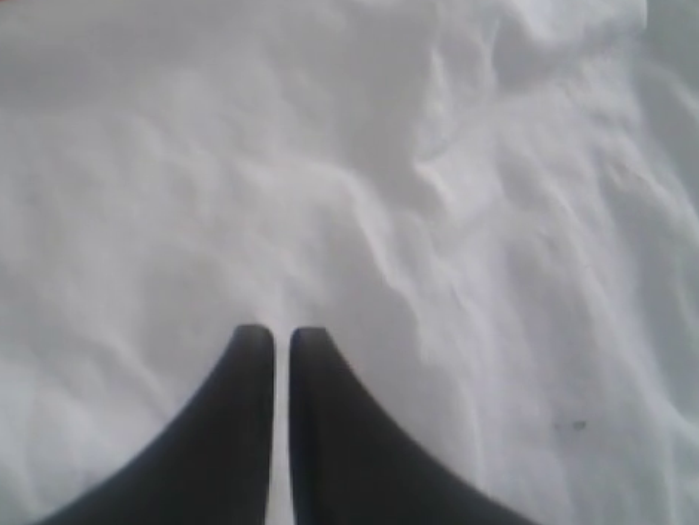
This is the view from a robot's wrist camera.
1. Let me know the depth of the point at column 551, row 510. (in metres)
It's about 0.228 m away.
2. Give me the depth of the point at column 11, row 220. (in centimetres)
Close to 15.6 cm.
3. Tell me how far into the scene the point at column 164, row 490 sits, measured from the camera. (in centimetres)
Roughly 7.4 cm.
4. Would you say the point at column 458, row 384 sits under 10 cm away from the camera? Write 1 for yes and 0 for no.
0
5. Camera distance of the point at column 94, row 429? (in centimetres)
16.0 cm from the camera.
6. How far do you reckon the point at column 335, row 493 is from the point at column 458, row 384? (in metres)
Straight line: 0.145 m.
